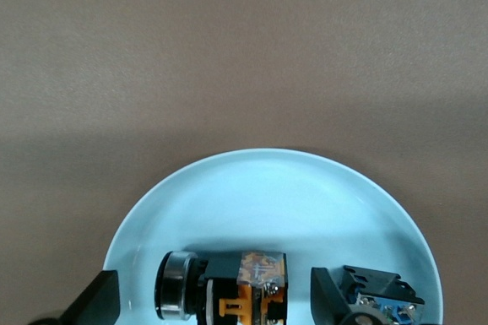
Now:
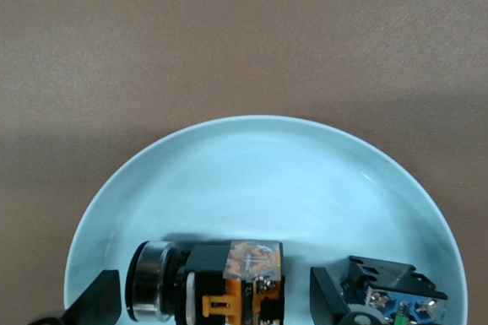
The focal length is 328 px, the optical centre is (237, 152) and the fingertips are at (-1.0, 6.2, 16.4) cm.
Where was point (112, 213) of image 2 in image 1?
[140, 228]
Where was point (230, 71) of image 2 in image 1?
[242, 107]
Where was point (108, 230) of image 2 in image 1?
[137, 241]
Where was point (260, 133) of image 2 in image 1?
[268, 161]
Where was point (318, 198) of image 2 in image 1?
[317, 216]
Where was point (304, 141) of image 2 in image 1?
[305, 168]
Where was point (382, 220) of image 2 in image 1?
[372, 235]
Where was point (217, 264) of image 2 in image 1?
[231, 273]
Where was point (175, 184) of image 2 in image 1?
[194, 202]
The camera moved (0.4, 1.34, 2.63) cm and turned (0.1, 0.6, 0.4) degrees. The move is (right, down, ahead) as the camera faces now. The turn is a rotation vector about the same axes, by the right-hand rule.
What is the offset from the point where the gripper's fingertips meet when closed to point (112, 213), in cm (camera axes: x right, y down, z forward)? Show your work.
Same point in image 1: (140, 228)
Lens distortion: small
With the camera's turn undone = (140, 228) rotated by (-0.1, -0.6, -0.4) degrees = (137, 230)
Shift in x = 137 - 112 = 25 px
Pixels from centre = 137 - 237 = -100 px
Depth = (focal length * move right - pixels from centre * move ahead) / shift = (328 * 0.4 - (-100) * 2.63) / 25 = (131.2 - (-263)) / 25 = 394.2 / 25 = 15.8 cm
Right of the camera = (x - centre x) * depth / focal length = (112 - 237) * 15.8 / 328 = -6.0 cm
Down from the camera = (y - centre y) * depth / focal length = (213 - 152) * 15.8 / 328 = 2.9 cm
From the fingertips = (right, down, depth) - fingertips = (-6.0, 2.9, 15.8) - (-1.0, 6.2, 16.4) = (-5.0, -3.3, -0.6) cm
Between the fingers? no
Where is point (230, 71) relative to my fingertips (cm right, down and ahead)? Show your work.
Same point in image 1: (242, 107)
Lens distortion: small
With the camera's turn undone = (242, 107) rotated by (-0.1, -0.6, -0.4) degrees = (238, 108)
Shift in y = 108 - 71 = 37 px
Pixels from centre = 108 - 152 = -44 px
Depth = (focal length * move down - pixels from centre * move ahead) / shift = (328 * 1.34 - (-44) * 2.63) / 37 = (439.52 - (-115.72)) / 37 = 555.24 / 37 = 15.0 cm
Right of the camera = (x - centre x) * depth / focal length = (230 - 237) * 15.0 / 328 = -0.3 cm
Down from the camera = (y - centre y) * depth / focal length = (71 - 152) * 15.0 / 328 = -3.7 cm
From the fingertips = (right, down, depth) - fingertips = (-0.3, -3.7, 15.0) - (-1.0, 6.2, 16.4) = (0.7, -9.9, -1.4) cm
Between the fingers? no
